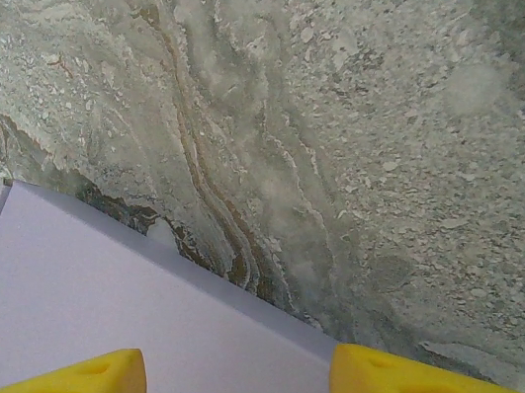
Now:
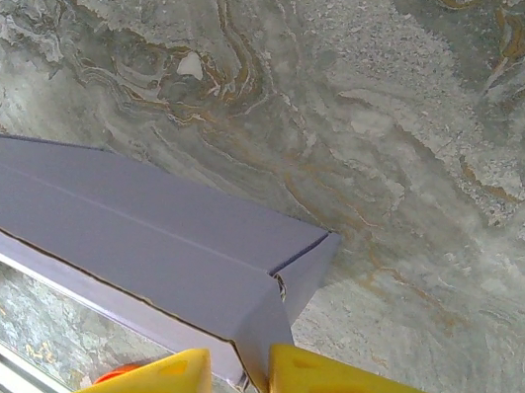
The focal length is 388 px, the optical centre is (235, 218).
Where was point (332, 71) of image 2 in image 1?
[403, 299]
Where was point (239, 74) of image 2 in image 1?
[234, 267]
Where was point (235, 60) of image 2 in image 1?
[224, 243]
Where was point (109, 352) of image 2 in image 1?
out of view
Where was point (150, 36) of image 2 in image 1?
[104, 184]
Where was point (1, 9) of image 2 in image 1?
out of view
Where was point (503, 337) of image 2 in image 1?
out of view
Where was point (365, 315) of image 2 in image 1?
out of view
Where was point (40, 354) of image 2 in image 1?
out of view
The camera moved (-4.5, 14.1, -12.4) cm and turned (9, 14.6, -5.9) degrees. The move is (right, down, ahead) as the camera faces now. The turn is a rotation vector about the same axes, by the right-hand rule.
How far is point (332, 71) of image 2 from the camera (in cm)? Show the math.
Same point in image 1: (403, 299)
Lens distortion: small
Without the rotation = (403, 299) rotated by (-9, -14.6, 5.9) degrees = (288, 369)
Shift in y = 369 - 71 = 298 px
Pixels from centre = 369 - 218 = 151 px
Depth = (focal length * move down - pixels from centre * move ahead) / shift = (388 * 14.1 - 151 * (-12.4)) / 298 = (5470.8 - (-1872.4)) / 298 = 7343.2 / 298 = 24.6 cm
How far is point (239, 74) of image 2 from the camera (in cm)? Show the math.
Same point in image 1: (234, 267)
Lens distortion: small
Without the rotation = (234, 267) rotated by (-9, -14.6, 5.9) degrees = (122, 328)
Shift in y = 328 - 74 = 254 px
Pixels from centre = 328 - 218 = 110 px
Depth = (focal length * move down - pixels from centre * move ahead) / shift = (388 * 14.1 - 110 * (-12.4)) / 254 = (5470.8 - (-1364)) / 254 = 6834.8 / 254 = 26.9 cm
